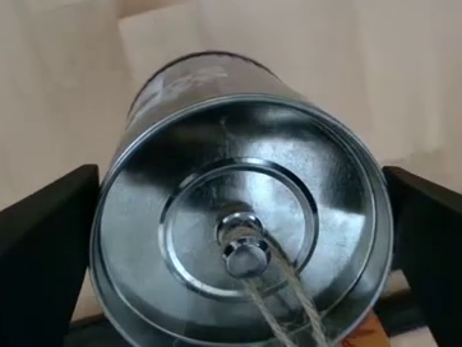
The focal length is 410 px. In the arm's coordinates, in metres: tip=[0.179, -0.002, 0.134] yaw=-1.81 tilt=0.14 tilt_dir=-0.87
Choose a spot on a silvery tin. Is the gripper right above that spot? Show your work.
Silvery tin: at (238, 232)
Spot straight below the gripper: (246, 188)
Error right in the picture ≈ -0.005 m
Error up in the picture ≈ -0.003 m
Picture right, in the arm's axes = (cos(yaw), sin(yaw)) = (cos(-1.81), sin(-1.81)) = (-0.237, -0.972)
Picture up, in the arm's axes = (-sin(yaw), cos(yaw)) = (0.972, -0.237)
Move = error right * picture right + error up * picture up = -0.005 * (-0.237, -0.972) + (-0.003) * (0.972, -0.237) = (-0.002, 0.006) m
Target = tip + move = (0.179, -0.002) + (-0.002, 0.006) = (0.177, 0.004) m
Length of the move = sqrt((-0.002)^2 + 0.006^2) = 0.006 m
Lined up (within 0.02 m)? 0.006 < 0.02, so yes
